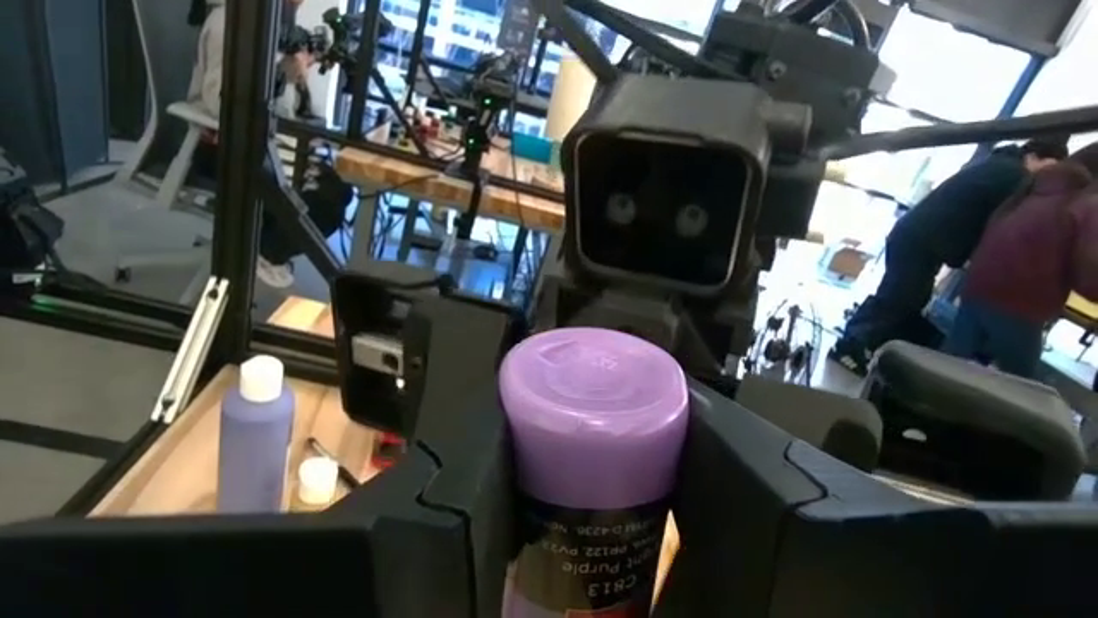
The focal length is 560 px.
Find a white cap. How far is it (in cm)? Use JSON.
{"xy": [261, 369], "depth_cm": 39.4}
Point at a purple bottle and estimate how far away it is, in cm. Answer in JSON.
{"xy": [592, 385], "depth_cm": 8.8}
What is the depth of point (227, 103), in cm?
51.5
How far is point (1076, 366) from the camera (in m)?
2.879
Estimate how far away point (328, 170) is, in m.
1.693
